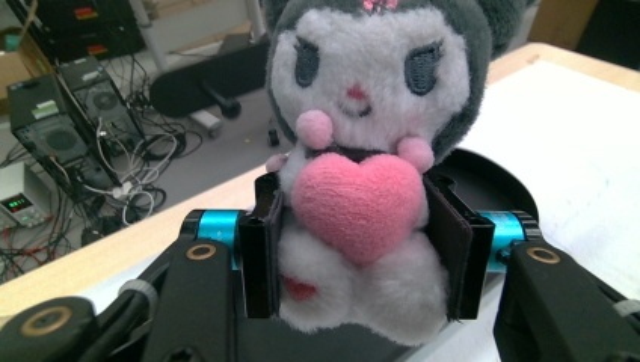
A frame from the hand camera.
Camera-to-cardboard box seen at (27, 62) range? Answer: Approx. 1691 mm
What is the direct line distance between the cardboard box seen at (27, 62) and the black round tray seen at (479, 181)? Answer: Approx. 2243 mm
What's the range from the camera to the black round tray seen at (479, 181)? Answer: Approx. 346 mm
